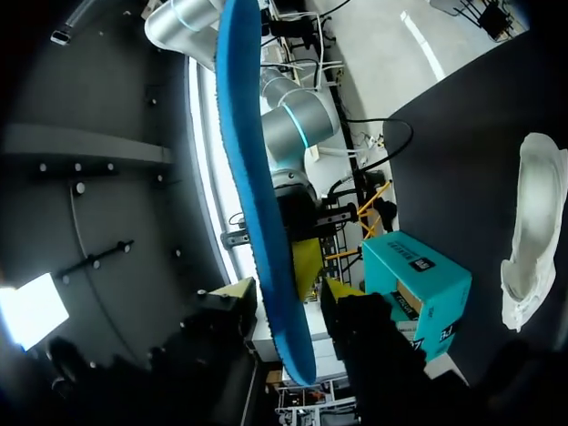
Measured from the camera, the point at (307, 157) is 297 cm away.
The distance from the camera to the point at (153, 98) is 246 cm.
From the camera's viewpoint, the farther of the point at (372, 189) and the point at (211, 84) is the point at (211, 84).
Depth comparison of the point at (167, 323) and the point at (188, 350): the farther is the point at (167, 323).
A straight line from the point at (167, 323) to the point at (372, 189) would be 354 cm long.
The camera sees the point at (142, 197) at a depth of 230 cm.
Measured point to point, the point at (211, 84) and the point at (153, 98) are 117 cm apart.
